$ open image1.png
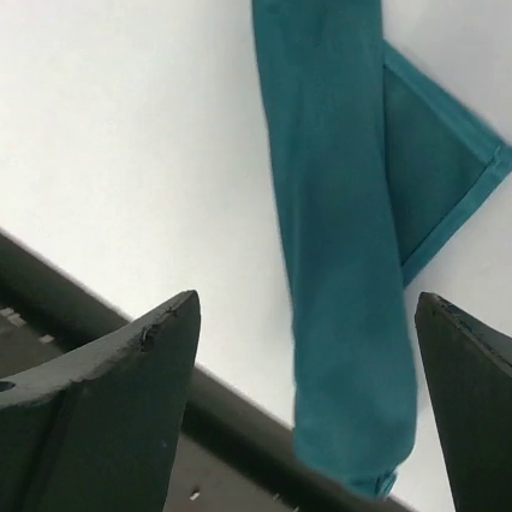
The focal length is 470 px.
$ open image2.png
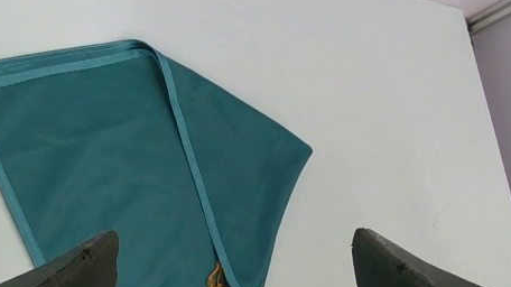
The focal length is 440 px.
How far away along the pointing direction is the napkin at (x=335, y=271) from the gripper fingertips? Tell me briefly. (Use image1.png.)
4.7cm ahead.
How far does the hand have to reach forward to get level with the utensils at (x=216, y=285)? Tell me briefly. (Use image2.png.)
Roughly 12.3cm.
